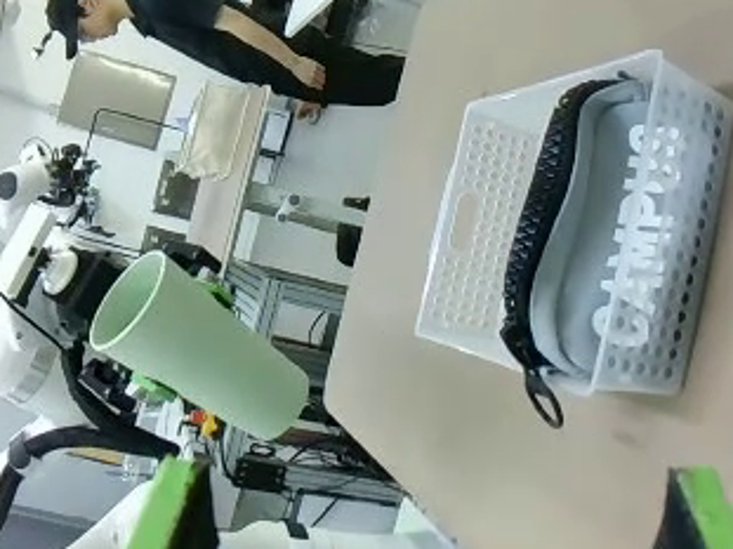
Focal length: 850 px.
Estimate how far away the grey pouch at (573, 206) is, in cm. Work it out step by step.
Real size ≈ 21.1 cm
Opposite edges: (533, 404), (599, 81)
Size in pixels = √((599 − 533)² + (404 − 81)²) = 330 px
Distance = focal length × real size ÷ size in pixels = 850 × 21.1 ÷ 330 = 54.3 cm
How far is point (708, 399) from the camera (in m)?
0.48
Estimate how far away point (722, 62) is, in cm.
54.3
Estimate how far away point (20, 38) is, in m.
4.89
